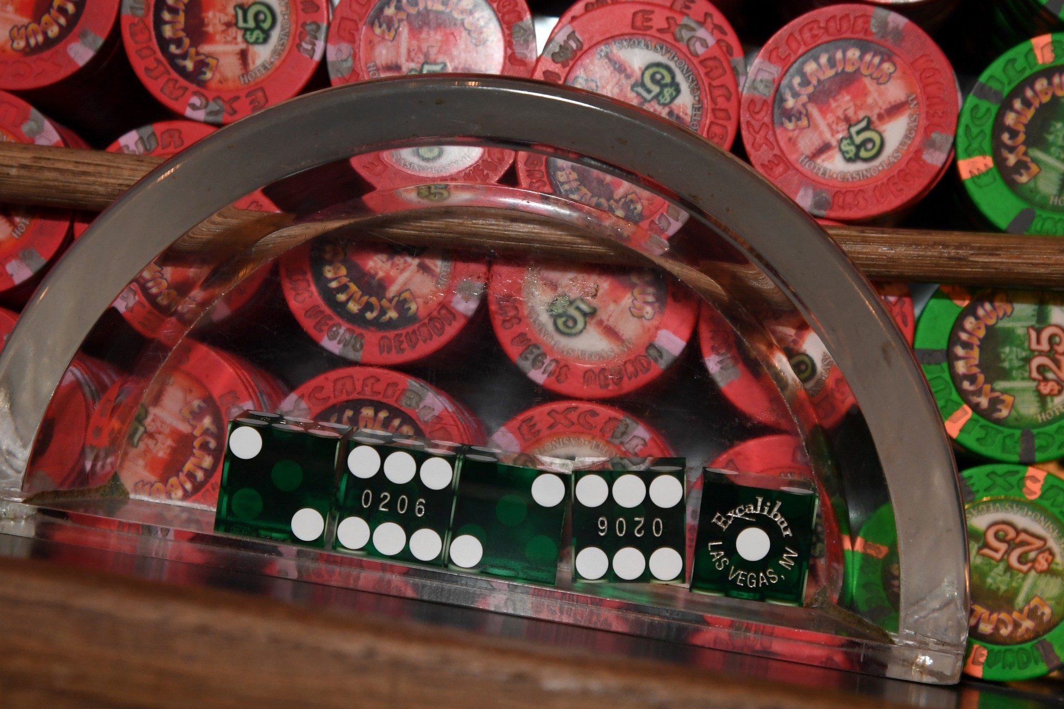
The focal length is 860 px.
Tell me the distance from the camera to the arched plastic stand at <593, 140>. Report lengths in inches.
4.6 in.

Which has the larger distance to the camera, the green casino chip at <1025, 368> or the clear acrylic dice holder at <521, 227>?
The green casino chip.

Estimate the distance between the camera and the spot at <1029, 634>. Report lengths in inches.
6.3 in.

